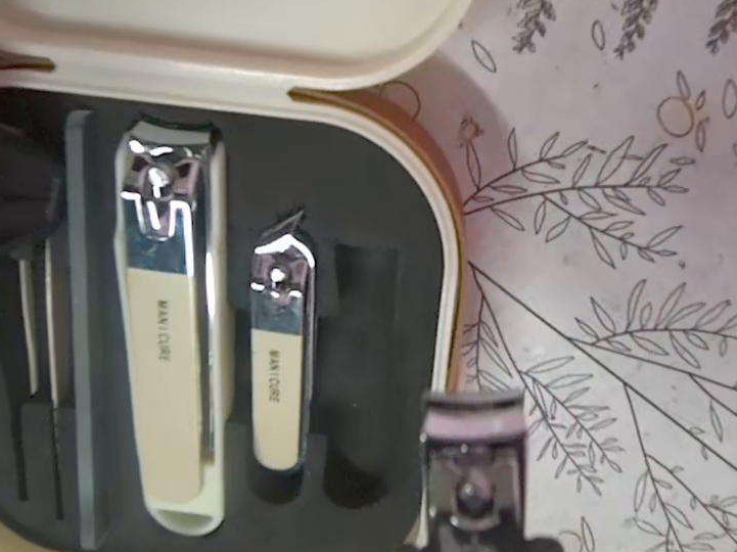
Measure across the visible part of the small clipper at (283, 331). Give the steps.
Physical size: about 5.4 cm
Edge pixels: (283, 222), (283, 471)
Size in pixels = 471 - 222 = 249 px
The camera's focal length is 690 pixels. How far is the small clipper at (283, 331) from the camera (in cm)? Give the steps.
Depth = focal length * physical size / size in pixels = 690 * 5.4 / 249 = 15.0 cm
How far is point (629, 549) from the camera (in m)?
0.168
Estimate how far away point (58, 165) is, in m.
0.130
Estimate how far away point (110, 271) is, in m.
0.138
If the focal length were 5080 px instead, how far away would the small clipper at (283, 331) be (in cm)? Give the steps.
Depth = focal length * physical size / size in pixels = 5080 * 5.4 / 249 = 110.2 cm
